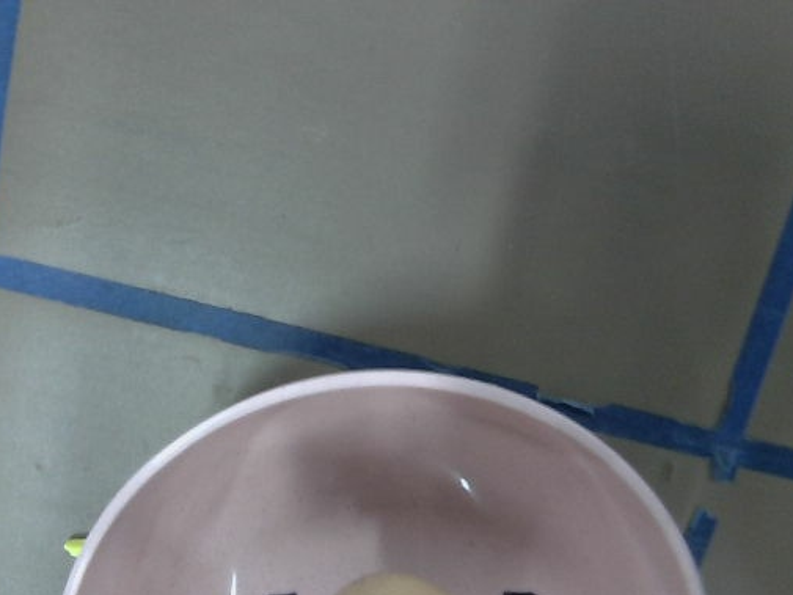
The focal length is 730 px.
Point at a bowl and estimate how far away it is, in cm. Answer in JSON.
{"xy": [443, 479], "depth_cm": 21.8}
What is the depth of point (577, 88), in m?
0.207
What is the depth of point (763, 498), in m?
0.229
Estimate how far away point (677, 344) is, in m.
0.220
